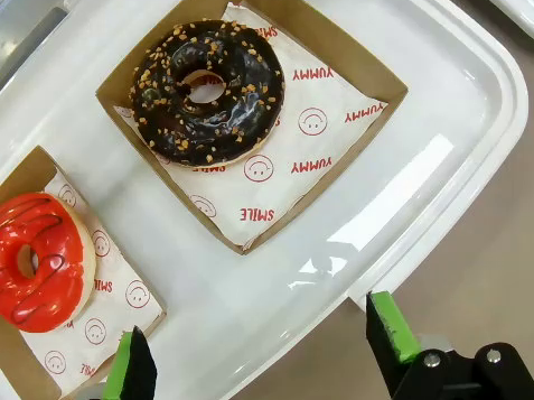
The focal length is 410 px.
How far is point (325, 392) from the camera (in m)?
0.222
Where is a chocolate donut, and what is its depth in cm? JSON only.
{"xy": [190, 132], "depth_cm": 22.4}
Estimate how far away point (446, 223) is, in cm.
19.7
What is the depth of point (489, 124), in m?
0.209
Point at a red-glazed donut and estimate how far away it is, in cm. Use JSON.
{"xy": [41, 303], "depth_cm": 23.5}
